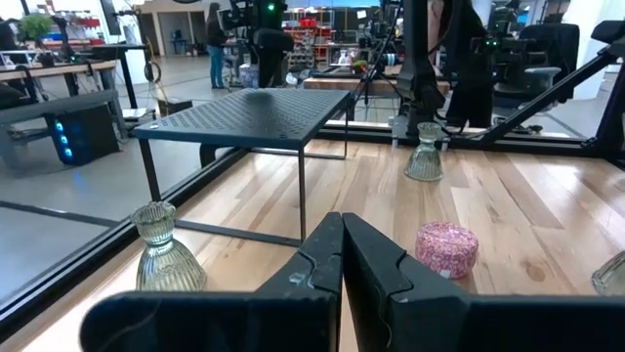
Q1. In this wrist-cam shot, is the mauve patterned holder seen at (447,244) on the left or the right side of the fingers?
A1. Right

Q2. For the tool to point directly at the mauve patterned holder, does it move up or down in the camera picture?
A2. Down

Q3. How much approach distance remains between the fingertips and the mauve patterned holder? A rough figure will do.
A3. Approx. 0.18 m

